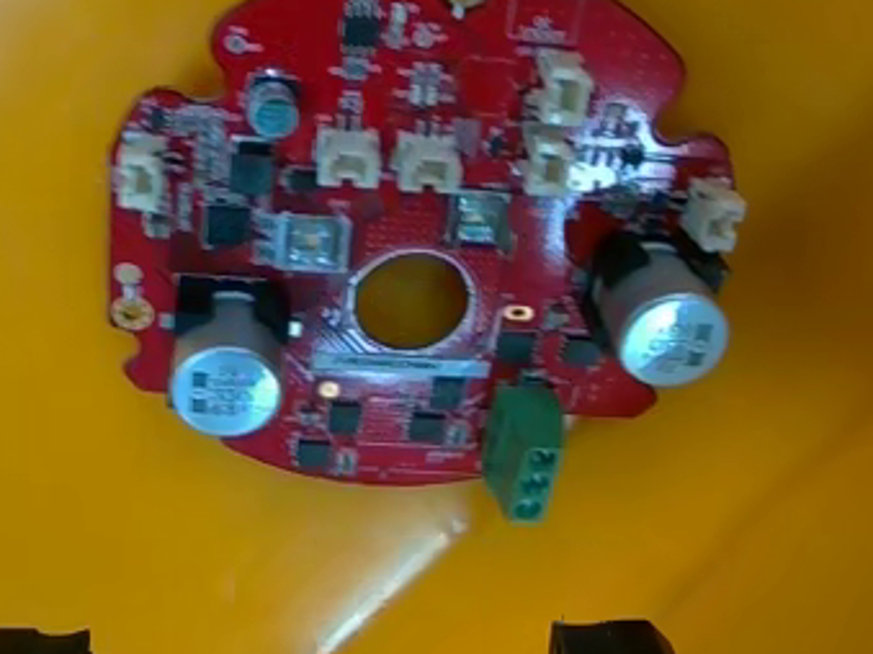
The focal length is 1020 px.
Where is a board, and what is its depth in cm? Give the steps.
Location: (415, 222)
Edge pixels: (111, 153), (721, 284)
Apparent size = √((721 − 111)² + (284 − 153)²) = 624 px
Actual size ≈ 8.8 cm
Depth = focal length × actual size ÷ apparent size = 1020 × 8.8 ÷ 624 = 14.4 cm
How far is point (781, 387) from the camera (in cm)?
17.2
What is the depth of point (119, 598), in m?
0.179
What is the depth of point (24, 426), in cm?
16.8
